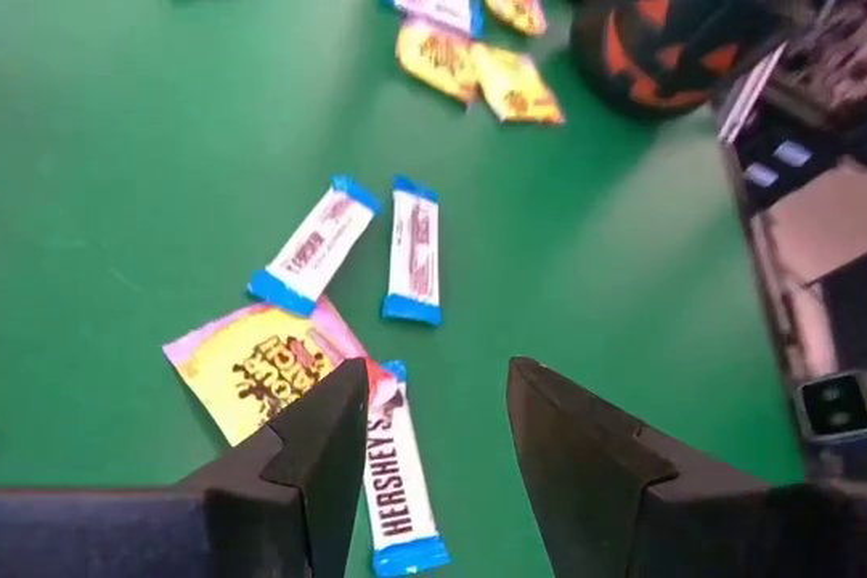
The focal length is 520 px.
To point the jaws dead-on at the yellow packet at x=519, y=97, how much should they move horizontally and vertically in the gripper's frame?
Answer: right by 8.7 cm, up by 6.1 cm
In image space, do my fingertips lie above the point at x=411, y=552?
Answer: yes
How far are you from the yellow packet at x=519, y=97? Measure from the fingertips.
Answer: 36.6 cm
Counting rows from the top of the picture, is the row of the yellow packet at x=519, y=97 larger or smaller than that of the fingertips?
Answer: smaller
